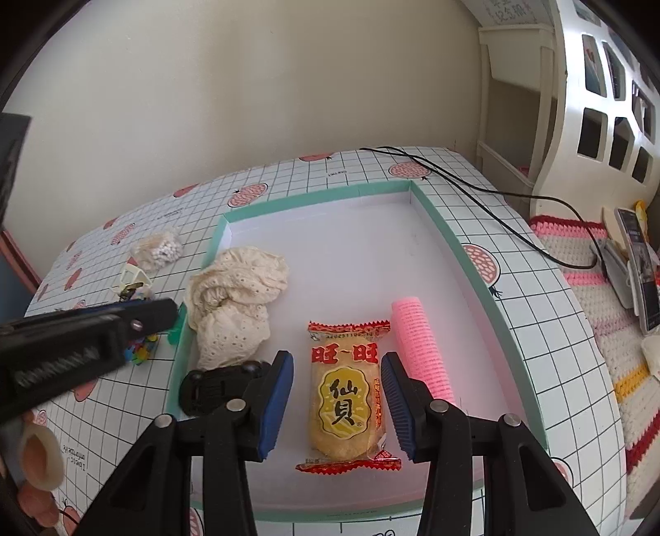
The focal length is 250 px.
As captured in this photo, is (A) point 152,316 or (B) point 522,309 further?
(B) point 522,309

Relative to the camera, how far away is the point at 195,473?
0.410 feet

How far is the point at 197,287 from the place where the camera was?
18.2cm

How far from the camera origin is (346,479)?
12.0 centimetres

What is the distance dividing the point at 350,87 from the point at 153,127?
17.66 inches

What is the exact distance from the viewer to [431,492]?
4.3 cm

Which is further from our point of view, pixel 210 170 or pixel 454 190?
pixel 210 170

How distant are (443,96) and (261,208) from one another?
0.436 meters

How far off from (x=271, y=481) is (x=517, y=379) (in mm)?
167

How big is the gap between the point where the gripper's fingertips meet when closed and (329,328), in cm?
4.8

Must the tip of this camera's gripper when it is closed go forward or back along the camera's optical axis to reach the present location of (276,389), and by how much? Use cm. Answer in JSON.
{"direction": "back", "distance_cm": 4.2}

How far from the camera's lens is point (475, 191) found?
29.7 cm

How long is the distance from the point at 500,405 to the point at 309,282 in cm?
18.2

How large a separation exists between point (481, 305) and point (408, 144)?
438 mm

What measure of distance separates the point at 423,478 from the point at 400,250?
19.2cm

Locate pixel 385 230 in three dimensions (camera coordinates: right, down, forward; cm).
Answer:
(5.3, -6.2, 25.4)

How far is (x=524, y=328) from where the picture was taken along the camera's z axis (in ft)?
0.538

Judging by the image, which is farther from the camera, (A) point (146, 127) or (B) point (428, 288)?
(A) point (146, 127)

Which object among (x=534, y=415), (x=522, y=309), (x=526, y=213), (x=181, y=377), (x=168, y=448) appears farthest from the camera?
(x=526, y=213)

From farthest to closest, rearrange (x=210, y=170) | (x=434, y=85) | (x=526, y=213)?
(x=210, y=170)
(x=434, y=85)
(x=526, y=213)

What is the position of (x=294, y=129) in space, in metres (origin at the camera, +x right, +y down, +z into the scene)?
(-0.081, -0.330, 0.437)

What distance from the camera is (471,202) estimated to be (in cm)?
28.1

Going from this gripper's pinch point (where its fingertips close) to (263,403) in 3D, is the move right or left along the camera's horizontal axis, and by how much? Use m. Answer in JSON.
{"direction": "left", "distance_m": 0.025}

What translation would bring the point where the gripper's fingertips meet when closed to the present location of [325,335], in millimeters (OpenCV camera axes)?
(-7, -7, 38)

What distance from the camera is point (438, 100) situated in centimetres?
37.5

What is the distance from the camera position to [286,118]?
0.418 meters

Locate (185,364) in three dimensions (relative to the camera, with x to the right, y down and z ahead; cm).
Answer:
(-11.2, 5.5, 16.1)
